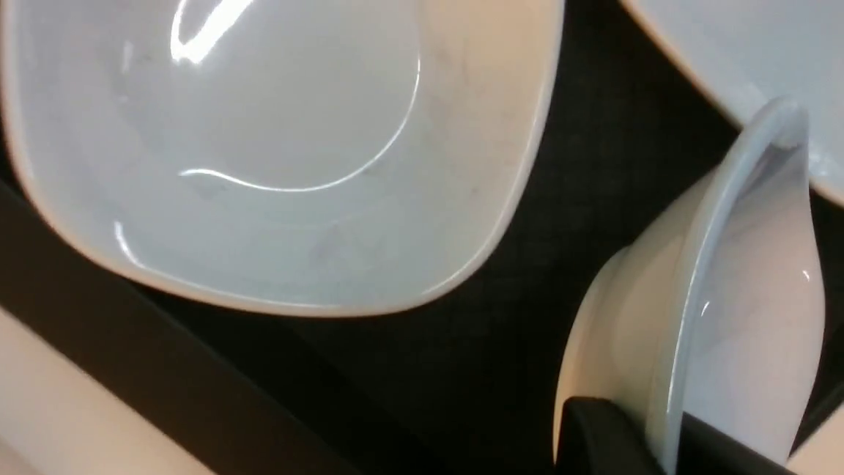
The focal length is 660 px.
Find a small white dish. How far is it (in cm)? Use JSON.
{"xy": [272, 147], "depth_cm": 17.8}
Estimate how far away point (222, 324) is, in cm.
17.6
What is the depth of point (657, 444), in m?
0.099
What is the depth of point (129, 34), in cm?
16.4
